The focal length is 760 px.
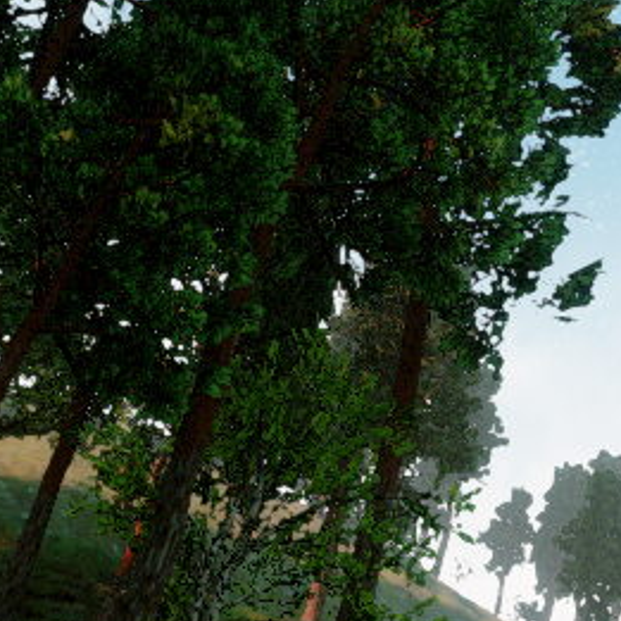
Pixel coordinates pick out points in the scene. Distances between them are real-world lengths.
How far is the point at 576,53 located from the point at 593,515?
5844cm

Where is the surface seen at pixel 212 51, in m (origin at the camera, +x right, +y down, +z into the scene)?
(-2.25, -5.73, 16.62)

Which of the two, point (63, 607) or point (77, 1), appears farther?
point (63, 607)

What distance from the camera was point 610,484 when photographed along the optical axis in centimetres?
8491

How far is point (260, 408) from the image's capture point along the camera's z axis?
25.4 m

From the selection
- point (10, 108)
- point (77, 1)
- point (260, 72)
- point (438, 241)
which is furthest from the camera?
point (438, 241)

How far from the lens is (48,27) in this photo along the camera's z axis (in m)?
17.6

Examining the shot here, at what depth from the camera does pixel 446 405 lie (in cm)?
7320

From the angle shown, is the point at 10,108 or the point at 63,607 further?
the point at 63,607

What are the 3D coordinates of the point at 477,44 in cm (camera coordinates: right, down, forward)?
(579, -969, 2863)

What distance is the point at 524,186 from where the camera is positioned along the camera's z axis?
2610 cm

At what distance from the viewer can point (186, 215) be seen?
18.2 m

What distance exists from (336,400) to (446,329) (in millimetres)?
53491

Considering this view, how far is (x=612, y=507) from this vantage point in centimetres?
8369

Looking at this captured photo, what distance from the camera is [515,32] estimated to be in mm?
27712

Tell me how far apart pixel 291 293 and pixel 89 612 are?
1924cm

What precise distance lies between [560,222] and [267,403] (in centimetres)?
1406

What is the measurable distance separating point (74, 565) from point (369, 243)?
2148 centimetres

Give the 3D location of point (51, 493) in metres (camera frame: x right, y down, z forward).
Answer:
(-9.39, 6.53, 26.24)

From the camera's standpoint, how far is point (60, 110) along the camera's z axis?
56.5 feet

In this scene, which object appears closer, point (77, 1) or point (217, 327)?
point (217, 327)

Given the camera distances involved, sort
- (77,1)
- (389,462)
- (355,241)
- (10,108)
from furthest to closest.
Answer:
1. (389,462)
2. (355,241)
3. (77,1)
4. (10,108)

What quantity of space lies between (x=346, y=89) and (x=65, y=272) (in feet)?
62.2
